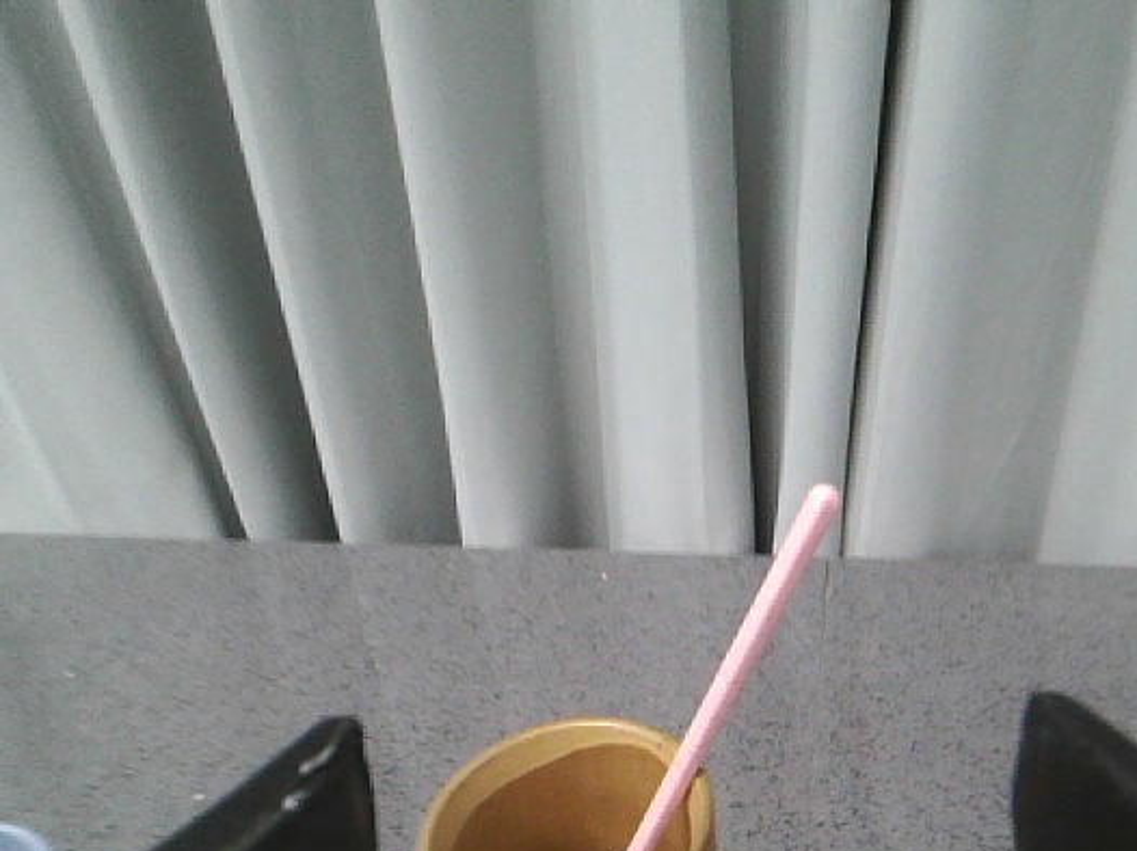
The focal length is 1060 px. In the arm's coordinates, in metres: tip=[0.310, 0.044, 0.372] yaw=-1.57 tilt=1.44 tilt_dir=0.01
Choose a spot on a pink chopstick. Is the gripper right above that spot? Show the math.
Pink chopstick: at (813, 519)
Where the gripper would land: below the image
Error right in the image ≈ 0.023 m
Error up in the image ≈ 0.153 m
Image right, in the arm's axes = (cos(yaw), sin(yaw)) = (cos(-1.57), sin(-1.57)) = (0.001, -1.000)
Image up, in the arm's axes = (-sin(yaw), cos(yaw)) = (1.000, 0.001)
Move = error right × image right + error up × image up = 0.023 × (0.001, -1.000) + 0.153 × (1.000, 0.001) = (0.153, -0.023) m
Target = tip + move = (0.310, 0.044) + (0.153, -0.023) = (0.463, 0.021) m
Distance to move = √(0.153² + (-0.023)²) = 0.155 m
Lined up (within 0.02 m)? 0.155 ≥ 0.02, so no
